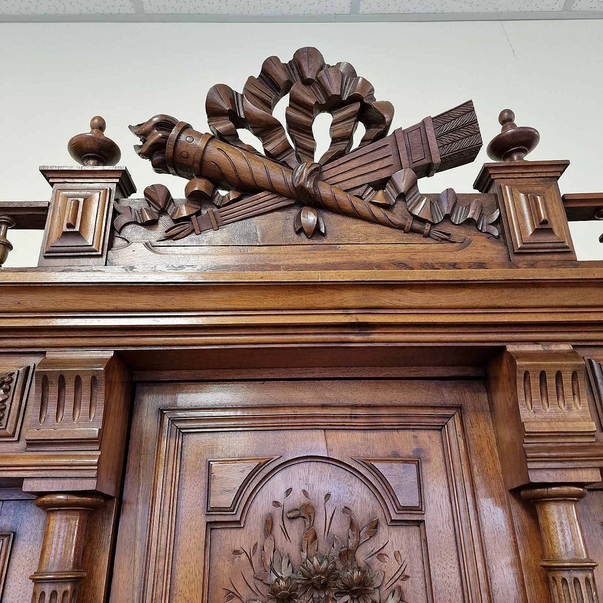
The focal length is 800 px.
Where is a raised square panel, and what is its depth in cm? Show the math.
Position in the image: (77, 222)
Endpoints: (61, 254), (95, 188)
Apparent size = sqrt((95 - 61)**2 + (254 - 188)**2) = 74 px
True size ~ 9.9 cm
Depth = focal length * true size / apparent size = 800 * 9.9 / 74 = 107.0 cm
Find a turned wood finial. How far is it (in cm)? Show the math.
Position in the image: (94, 146)
Endpoints: (70, 139), (120, 154)
Apparent size = sqrt((120 - 70)**2 + (154 - 139)**2) = 52 px
True size ~ 7.3 cm
Depth = focal length * true size / apparent size = 800 * 7.3 / 52 = 112.3 cm
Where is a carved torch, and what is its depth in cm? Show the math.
Position in the image: (257, 172)
Endpoints: (132, 131), (448, 235)
Apparent size = sqrt((448 - 132)**2 + (235 - 131)**2) = 333 px
True size ~ 45.8 cm
Depth = focal length * true size / apparent size = 800 * 45.8 / 333 = 110.0 cm
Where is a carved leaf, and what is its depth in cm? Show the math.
Position in the image: (353, 534)
Endpoints: (353, 515), (353, 550)
Apparent size = 550 - 515 = 35 px
True size ~ 4.5 cm
Depth = focal length * true size / apparent size = 800 * 4.5 / 35 = 102.9 cm
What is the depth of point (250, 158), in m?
1.11
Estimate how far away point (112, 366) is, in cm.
102.6
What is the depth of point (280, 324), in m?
1.02
